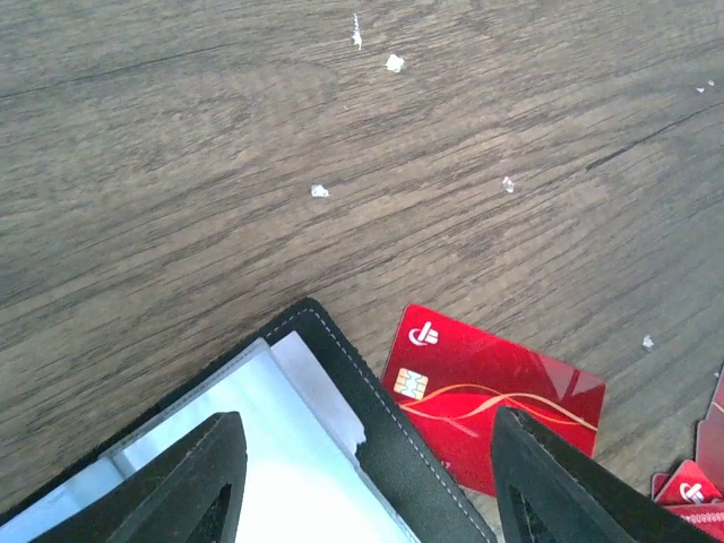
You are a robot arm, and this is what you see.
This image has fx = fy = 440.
I need to know which of the spot at pixel (506, 420) and the spot at pixel (170, 94) is farther from the camera.
That would be the spot at pixel (170, 94).

Less than 10 centimeters from the camera: is that where the spot at pixel (634, 427) is? Write 1 for yes and 0 for no.
0

The spot at pixel (655, 239) vs the spot at pixel (166, 243), which is nearer the lens?
The spot at pixel (166, 243) is closer.

